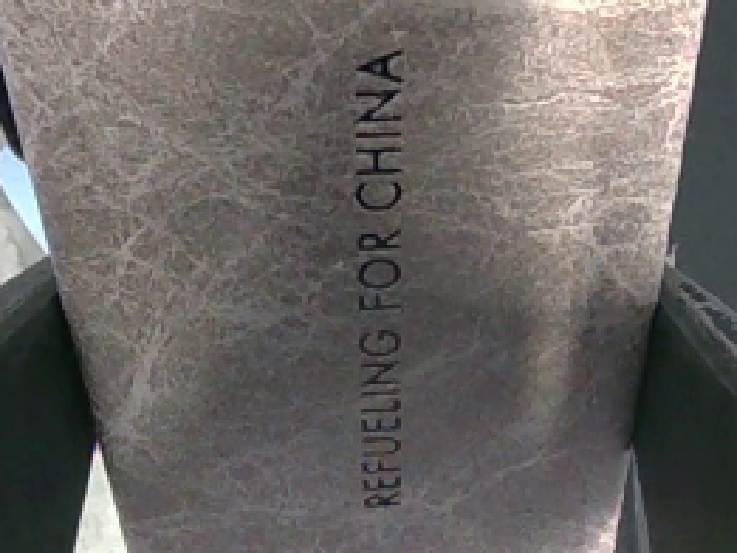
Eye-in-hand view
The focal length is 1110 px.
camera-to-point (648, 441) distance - 14 cm.
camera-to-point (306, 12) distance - 10 cm.
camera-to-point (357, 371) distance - 13 cm.
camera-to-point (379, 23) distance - 10 cm.
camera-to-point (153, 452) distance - 13 cm.
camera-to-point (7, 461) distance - 11 cm.
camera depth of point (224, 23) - 10 cm.
